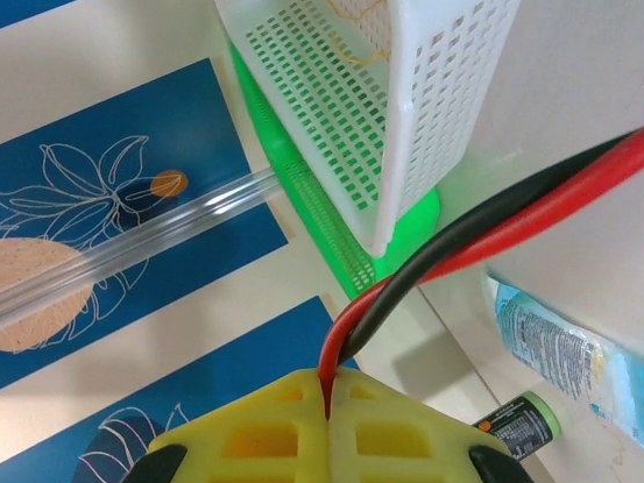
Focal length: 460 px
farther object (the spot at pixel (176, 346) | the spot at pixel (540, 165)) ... spot at pixel (176, 346)
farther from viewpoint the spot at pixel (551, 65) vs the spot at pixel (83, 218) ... spot at pixel (83, 218)
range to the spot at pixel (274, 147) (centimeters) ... 73.3
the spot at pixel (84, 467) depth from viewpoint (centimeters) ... 64.4
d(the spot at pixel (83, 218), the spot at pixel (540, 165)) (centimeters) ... 66.4
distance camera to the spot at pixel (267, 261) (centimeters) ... 77.1
